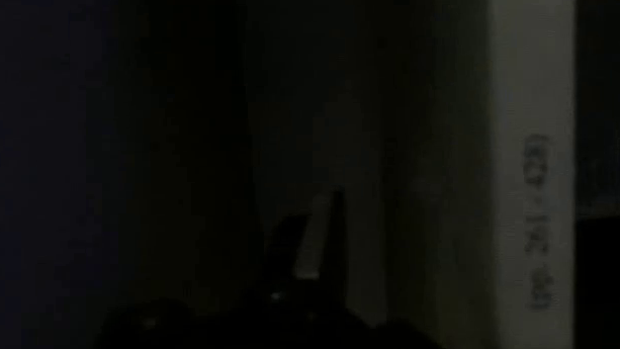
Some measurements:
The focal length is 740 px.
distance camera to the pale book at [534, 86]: 4.3 inches.
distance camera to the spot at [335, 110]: 14.1 inches.
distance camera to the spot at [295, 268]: 5.0 inches.
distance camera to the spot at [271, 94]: 14.2 inches.
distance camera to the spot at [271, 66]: 14.1 inches.
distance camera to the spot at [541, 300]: 4.6 inches.
